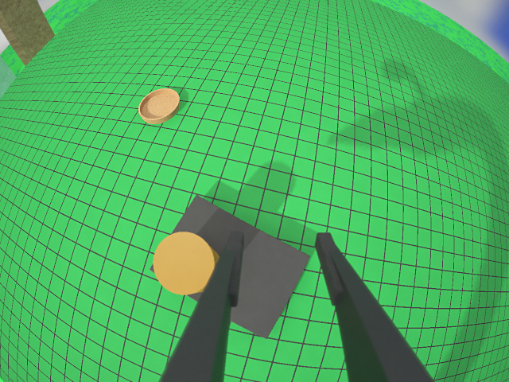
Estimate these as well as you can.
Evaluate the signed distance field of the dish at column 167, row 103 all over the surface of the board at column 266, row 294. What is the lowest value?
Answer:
10.6 centimetres
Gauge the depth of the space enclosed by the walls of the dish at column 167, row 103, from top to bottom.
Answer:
0.7 centimetres
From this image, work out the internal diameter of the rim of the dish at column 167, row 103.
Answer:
4.7 centimetres
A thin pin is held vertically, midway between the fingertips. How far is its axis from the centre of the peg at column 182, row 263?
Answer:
5.4 centimetres
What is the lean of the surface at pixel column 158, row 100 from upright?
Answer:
90°
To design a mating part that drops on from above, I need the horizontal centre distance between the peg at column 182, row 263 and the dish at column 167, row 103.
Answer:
19.0 centimetres
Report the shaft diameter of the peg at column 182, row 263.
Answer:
3.8 centimetres
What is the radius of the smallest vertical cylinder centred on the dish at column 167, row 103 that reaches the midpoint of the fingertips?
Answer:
20.6 centimetres
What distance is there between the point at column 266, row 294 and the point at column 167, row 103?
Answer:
23.0 centimetres
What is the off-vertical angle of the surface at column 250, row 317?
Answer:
90°
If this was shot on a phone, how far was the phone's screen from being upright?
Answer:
68°
